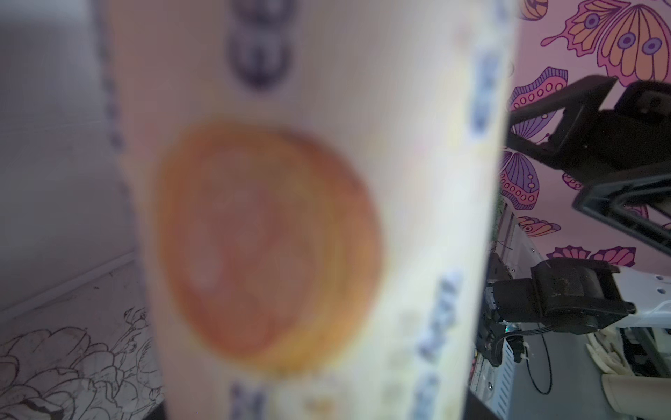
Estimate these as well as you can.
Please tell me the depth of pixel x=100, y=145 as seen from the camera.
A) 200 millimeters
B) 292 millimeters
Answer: A
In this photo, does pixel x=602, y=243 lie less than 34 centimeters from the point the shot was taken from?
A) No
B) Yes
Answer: A
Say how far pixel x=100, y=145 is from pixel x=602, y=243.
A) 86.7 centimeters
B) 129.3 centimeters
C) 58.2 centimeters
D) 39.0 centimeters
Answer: A
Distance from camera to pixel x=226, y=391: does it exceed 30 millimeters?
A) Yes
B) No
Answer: A
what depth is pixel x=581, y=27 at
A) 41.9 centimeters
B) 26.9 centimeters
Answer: A
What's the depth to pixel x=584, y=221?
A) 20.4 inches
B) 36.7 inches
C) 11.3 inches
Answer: A
